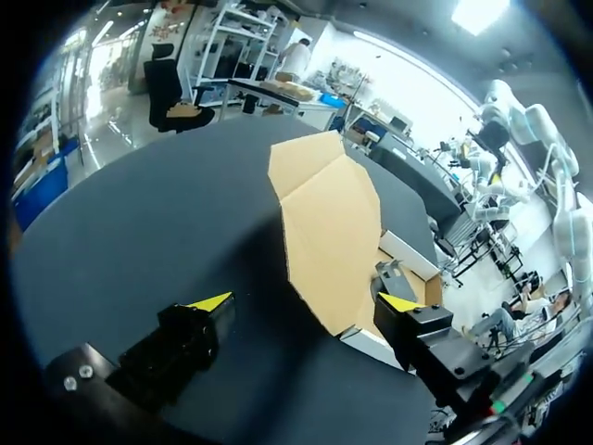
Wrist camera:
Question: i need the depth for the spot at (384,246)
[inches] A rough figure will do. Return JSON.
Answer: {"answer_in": 13}

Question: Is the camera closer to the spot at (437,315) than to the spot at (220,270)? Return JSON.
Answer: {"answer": true}

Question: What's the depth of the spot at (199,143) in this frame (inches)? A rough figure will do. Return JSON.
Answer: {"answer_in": 14}

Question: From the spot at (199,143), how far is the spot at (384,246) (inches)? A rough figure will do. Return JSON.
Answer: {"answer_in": 18}

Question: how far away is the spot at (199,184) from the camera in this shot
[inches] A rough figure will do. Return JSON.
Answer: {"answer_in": 11}

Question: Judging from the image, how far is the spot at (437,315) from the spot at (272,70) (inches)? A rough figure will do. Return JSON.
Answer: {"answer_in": 157}

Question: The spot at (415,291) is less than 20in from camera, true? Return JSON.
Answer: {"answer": true}

